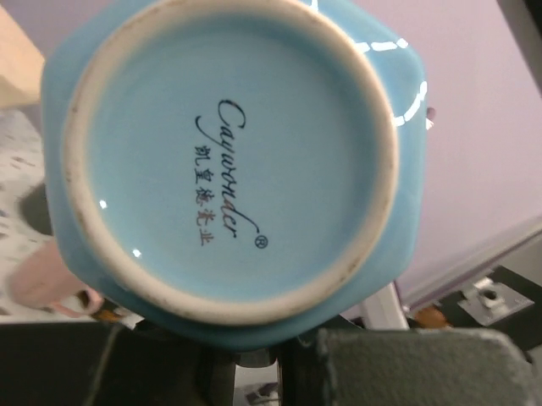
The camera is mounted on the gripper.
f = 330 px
Input: Depth check: which is nearer the camera, pixel (37,112) or pixel (235,233)?
Output: pixel (235,233)
Input: camera to pixel (300,161) distance pls
[mm] Digits only.
Output: 65
Input: What's the as-the-crow-flies distance from pixel (221,226) to pixel (37,112) in mm? Digits only.
Output: 862
Input: Can you tell how far pixel (301,300) is from the camera in mm? Digits only.
Output: 63
